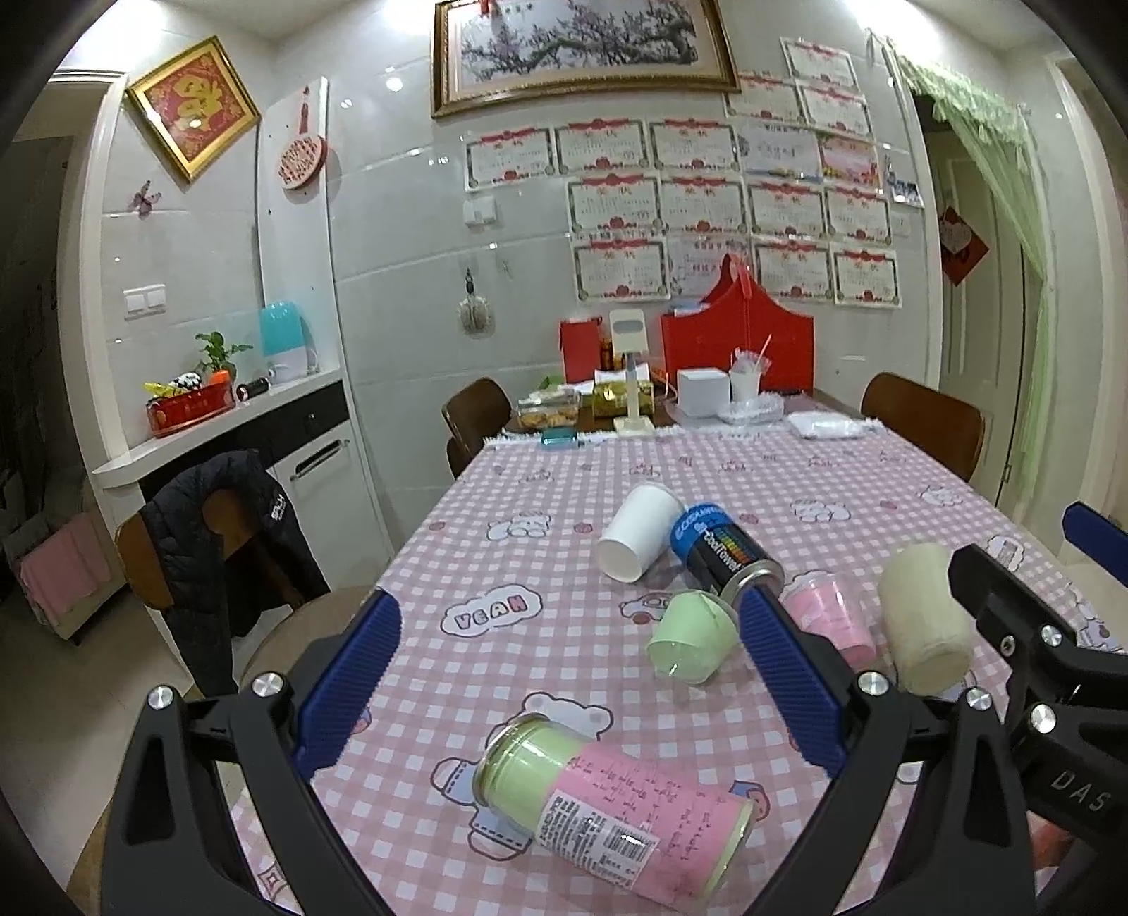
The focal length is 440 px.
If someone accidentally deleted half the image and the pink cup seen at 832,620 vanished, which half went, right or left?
right
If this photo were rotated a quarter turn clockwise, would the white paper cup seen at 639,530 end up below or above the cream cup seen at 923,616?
above
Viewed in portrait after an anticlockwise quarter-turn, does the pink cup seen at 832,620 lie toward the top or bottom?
top
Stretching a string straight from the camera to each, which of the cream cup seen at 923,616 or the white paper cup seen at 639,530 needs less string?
the cream cup
